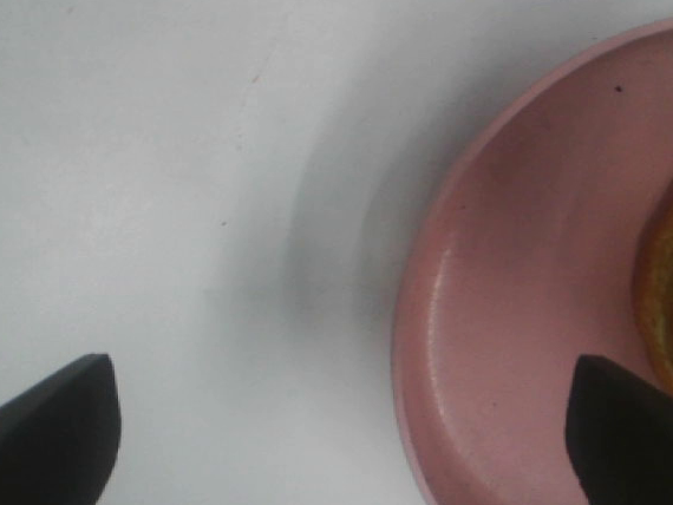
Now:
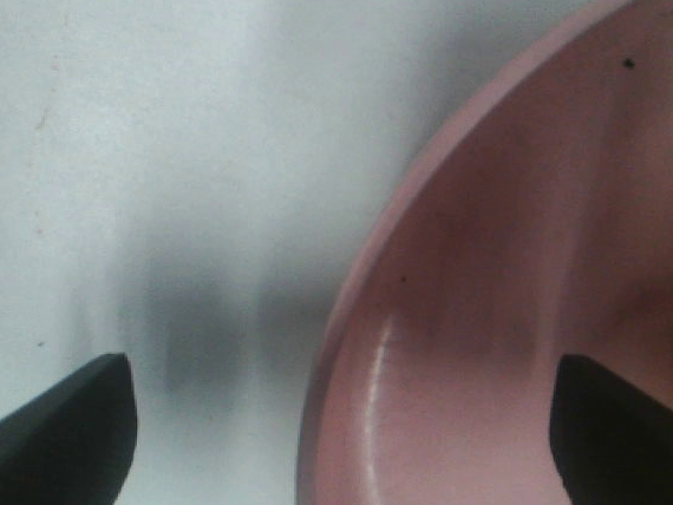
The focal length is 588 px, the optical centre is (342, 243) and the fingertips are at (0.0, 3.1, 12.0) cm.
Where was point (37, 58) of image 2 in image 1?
[263, 38]
